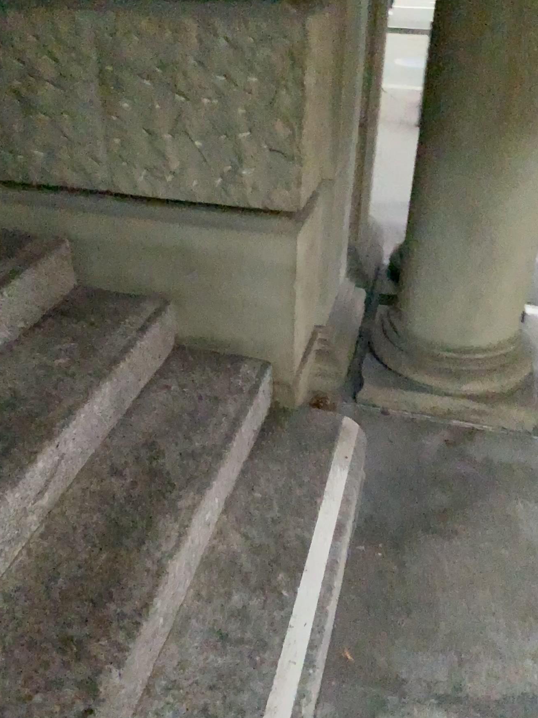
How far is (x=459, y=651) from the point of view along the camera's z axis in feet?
4.90

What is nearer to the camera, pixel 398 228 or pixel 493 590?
pixel 493 590

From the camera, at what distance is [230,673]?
1.29m

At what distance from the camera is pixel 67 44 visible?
1.58 meters

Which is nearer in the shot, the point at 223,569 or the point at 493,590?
the point at 223,569

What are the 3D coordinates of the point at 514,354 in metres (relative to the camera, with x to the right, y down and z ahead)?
(0.81, -0.01, 2.16)

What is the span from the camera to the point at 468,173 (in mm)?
1843

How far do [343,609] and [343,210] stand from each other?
134cm

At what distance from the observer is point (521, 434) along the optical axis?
83.6 inches

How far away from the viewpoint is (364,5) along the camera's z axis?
7.37 ft

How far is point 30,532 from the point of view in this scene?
53.1 inches

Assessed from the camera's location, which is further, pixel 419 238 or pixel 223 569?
pixel 419 238

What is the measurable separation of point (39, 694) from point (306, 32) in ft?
4.90

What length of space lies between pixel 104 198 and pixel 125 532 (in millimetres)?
959

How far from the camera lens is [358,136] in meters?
2.51

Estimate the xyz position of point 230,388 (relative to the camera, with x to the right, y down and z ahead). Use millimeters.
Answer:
(-109, 81, 1805)

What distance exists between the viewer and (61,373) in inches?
62.2

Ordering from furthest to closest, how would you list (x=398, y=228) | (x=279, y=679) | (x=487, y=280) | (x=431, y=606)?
1. (x=398, y=228)
2. (x=487, y=280)
3. (x=431, y=606)
4. (x=279, y=679)

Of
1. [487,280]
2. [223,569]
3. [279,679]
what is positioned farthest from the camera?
[487,280]

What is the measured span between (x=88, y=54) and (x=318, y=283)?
963 millimetres

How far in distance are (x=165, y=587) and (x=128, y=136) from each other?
110 cm

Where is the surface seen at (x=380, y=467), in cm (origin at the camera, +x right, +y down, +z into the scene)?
(34, 33, 200)

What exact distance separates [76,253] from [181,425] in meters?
0.64
